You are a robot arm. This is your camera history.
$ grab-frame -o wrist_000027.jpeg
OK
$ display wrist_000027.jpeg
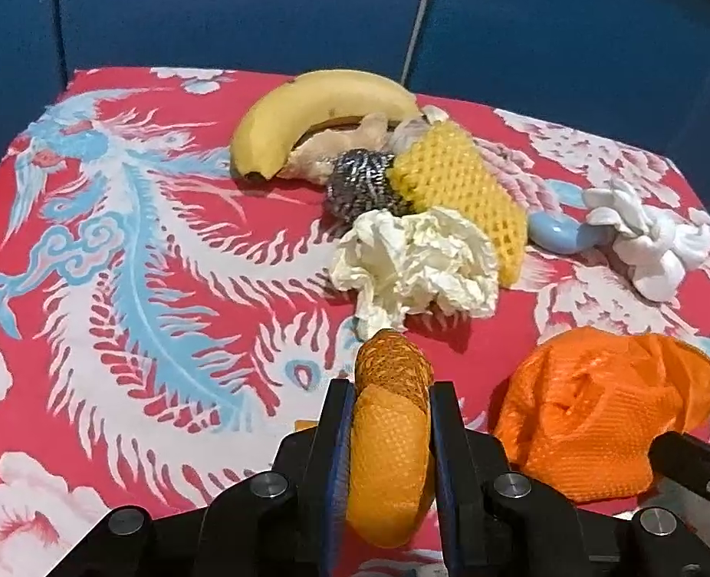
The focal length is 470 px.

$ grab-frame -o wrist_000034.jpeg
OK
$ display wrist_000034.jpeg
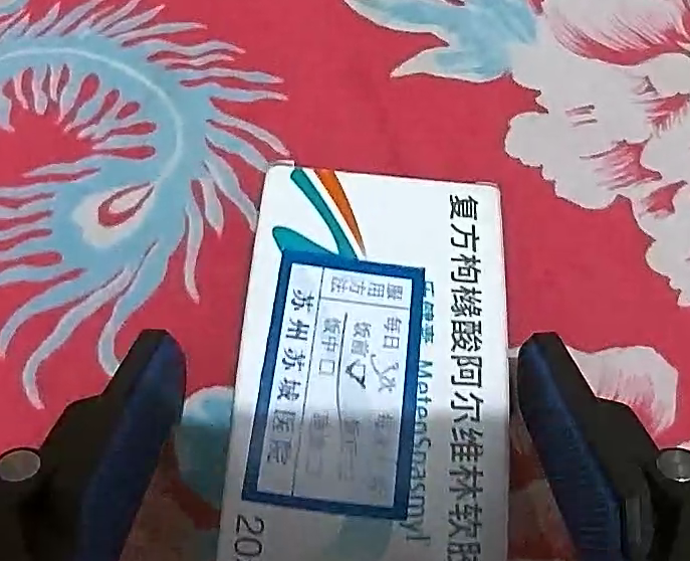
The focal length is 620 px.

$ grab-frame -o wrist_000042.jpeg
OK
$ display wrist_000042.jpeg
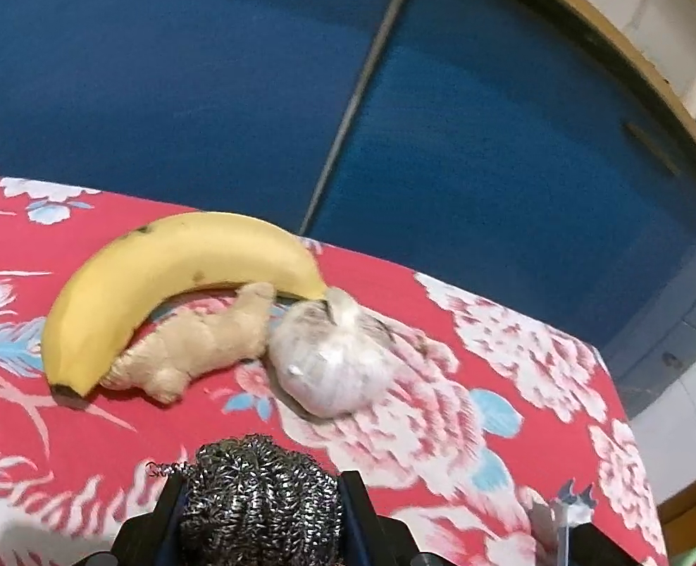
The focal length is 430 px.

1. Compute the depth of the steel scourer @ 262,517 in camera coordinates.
Approx. 83 mm
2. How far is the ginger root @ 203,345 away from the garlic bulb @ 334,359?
Approx. 52 mm
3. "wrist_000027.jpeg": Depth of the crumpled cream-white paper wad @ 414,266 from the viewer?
Approx. 190 mm
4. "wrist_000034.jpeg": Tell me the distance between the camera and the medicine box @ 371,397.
Approx. 111 mm
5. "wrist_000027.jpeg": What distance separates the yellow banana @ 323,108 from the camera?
Approx. 288 mm
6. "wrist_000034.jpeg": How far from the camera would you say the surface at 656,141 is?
Approx. 163 mm
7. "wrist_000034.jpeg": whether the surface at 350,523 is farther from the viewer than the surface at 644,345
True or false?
False
